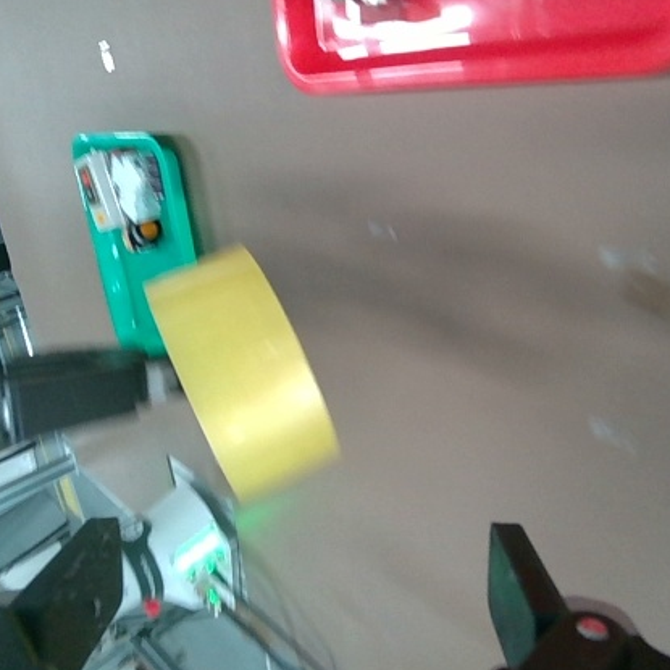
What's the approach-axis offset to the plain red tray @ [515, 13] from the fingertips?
Still 25.2 cm.
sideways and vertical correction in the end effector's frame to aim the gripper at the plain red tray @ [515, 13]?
Shift 11.6 cm to the right and 21.7 cm up.
